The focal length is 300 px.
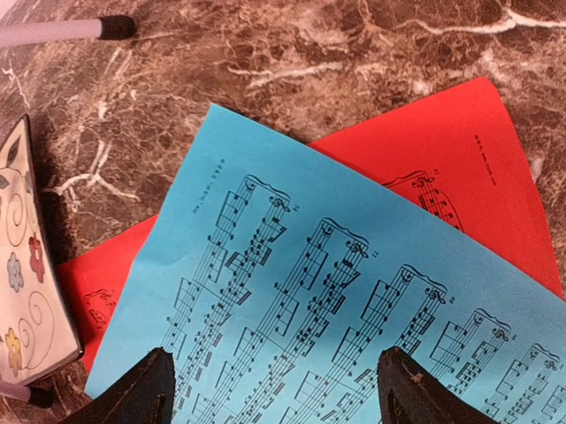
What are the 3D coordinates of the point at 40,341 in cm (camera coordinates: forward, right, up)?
(17.8, -18.9, -10.4)

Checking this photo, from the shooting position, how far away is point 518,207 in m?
0.104

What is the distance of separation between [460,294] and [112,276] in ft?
0.607

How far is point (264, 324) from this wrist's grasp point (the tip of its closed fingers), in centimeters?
4.2

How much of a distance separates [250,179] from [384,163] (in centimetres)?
6.1

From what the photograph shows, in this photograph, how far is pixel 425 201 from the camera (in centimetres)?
11.8

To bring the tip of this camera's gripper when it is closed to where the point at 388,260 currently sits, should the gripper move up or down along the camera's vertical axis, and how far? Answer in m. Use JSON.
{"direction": "up", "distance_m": 0.032}

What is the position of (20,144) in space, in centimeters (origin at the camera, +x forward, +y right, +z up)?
(19.5, -22.1, 6.0)

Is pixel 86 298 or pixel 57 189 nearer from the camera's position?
pixel 86 298

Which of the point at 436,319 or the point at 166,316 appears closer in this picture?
the point at 436,319

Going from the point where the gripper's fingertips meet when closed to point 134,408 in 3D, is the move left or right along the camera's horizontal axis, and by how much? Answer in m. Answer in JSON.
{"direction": "left", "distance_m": 0.038}

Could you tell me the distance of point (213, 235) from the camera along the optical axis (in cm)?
14.3

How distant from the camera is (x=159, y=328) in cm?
15.1

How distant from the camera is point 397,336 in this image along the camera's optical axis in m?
0.117

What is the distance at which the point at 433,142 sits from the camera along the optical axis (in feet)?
0.386

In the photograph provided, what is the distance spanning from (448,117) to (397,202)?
0.152 feet

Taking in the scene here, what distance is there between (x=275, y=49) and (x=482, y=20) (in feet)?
0.374

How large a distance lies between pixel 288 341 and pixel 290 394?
2.9 cm

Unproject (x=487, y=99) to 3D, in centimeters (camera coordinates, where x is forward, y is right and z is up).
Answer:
(10.9, 9.8, 5.2)

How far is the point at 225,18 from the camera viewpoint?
0.505ft

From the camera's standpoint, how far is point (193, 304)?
0.146 m

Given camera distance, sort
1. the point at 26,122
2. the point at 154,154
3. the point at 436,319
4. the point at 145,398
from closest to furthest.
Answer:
the point at 145,398 < the point at 436,319 < the point at 154,154 < the point at 26,122

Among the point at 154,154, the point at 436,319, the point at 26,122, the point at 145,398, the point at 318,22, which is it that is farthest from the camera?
the point at 26,122

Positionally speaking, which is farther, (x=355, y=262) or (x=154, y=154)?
(x=154, y=154)

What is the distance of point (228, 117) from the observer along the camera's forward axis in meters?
0.143

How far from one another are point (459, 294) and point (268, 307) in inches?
3.38

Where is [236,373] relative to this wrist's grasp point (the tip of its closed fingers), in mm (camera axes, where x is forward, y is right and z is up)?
(44, -19, -29)
